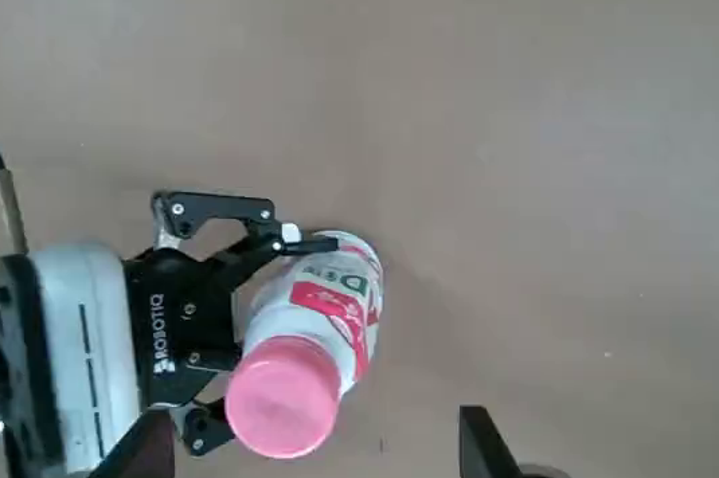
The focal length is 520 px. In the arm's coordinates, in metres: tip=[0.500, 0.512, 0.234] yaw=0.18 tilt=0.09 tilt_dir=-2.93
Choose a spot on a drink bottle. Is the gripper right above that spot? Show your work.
Drink bottle: at (320, 325)
Where the gripper would land: (330, 381)
Offset right in the image ≈ -0.008 m
Offset up in the image ≈ 0.011 m
Image right, in the arm's axes = (cos(yaw), sin(yaw)) = (cos(0.18), sin(0.18)) = (0.984, 0.179)
Image up, in the arm's axes = (-sin(yaw), cos(yaw)) = (-0.179, 0.984)
Move = offset right * image right + offset up * image up = -0.008 * (0.984, 0.179) + 0.011 * (-0.179, 0.984) = (-0.010, 0.009) m
Target = tip + move = (0.500, 0.512) + (-0.010, 0.009) = (0.490, 0.521) m
Distance to move = sqrt((-0.010)^2 + 0.009^2) = 0.013 m
Lined up (within 0.02 m)? 0.013 < 0.02, so yes
